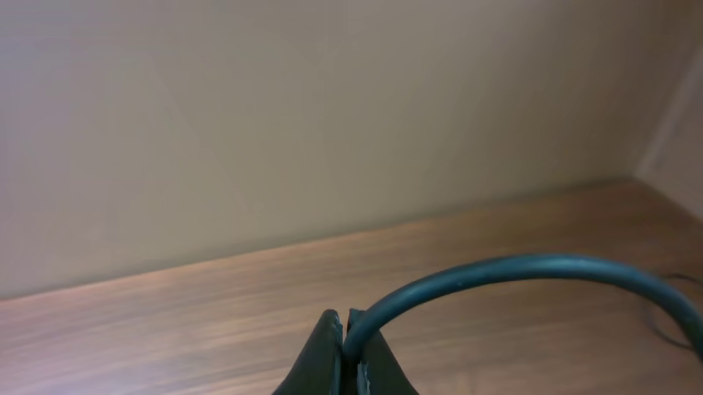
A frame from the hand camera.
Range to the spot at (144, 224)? 60.2cm
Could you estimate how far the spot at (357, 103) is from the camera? 54.1cm
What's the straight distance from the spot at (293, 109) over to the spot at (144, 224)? 32.7cm
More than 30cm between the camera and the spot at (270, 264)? yes
